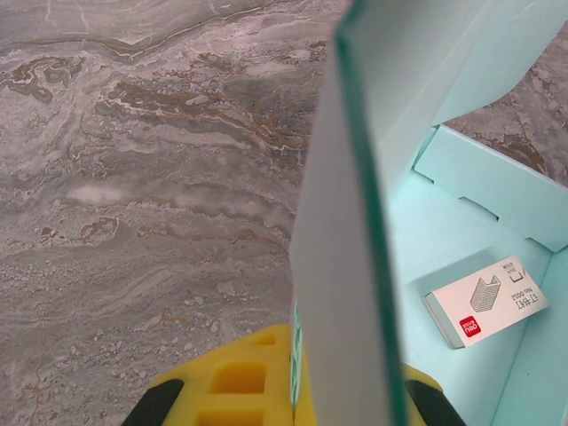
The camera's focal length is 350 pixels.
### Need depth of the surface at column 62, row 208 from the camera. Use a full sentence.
In camera coordinates, the surface at column 62, row 208 has a depth of 210 millimeters.

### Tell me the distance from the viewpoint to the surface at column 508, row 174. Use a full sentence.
Seen from the camera, the surface at column 508, row 174 lies at a depth of 194 millimeters.

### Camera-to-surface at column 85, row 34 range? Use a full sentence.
In this image, the depth of the surface at column 85, row 34 is roughly 283 millimeters.

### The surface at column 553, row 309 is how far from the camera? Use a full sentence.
Looking through the camera, the surface at column 553, row 309 is about 180 millimeters away.

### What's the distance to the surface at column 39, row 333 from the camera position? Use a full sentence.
The surface at column 39, row 333 sits 177 millimeters from the camera.

